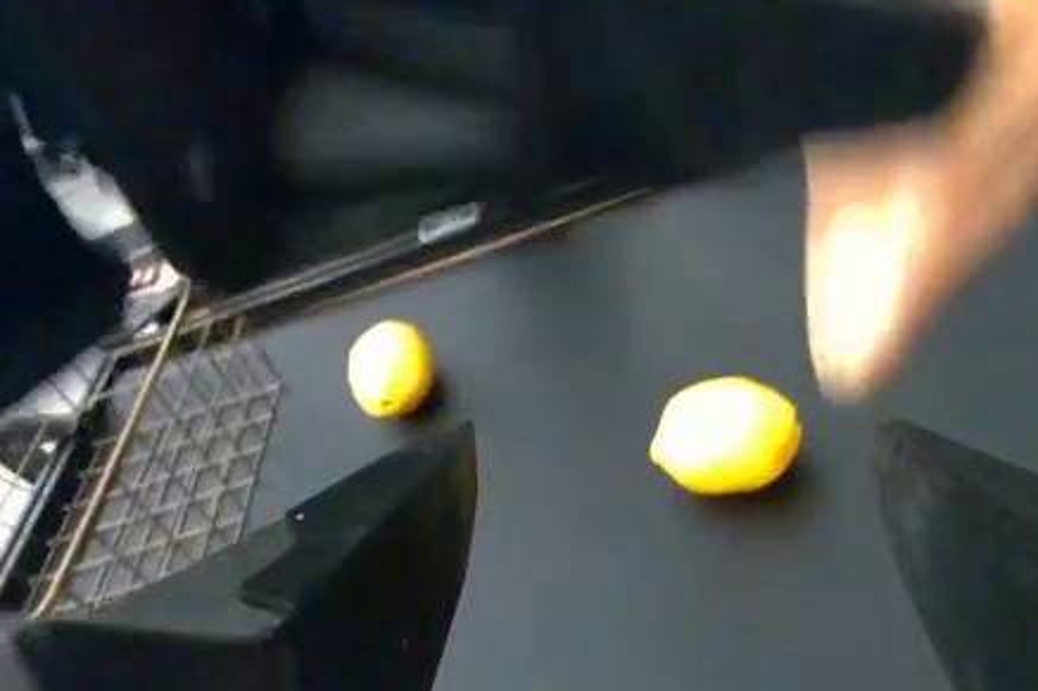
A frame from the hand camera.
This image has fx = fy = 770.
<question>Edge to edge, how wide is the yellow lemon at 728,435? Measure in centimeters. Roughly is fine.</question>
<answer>The yellow lemon at 728,435 is approximately 7 centimeters in width.</answer>
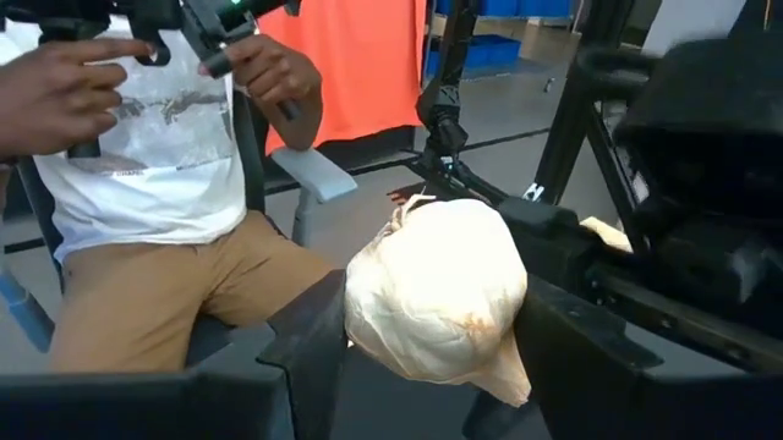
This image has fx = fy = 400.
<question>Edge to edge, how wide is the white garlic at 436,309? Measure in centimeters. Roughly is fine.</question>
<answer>The white garlic at 436,309 is approximately 4 centimeters in width.</answer>
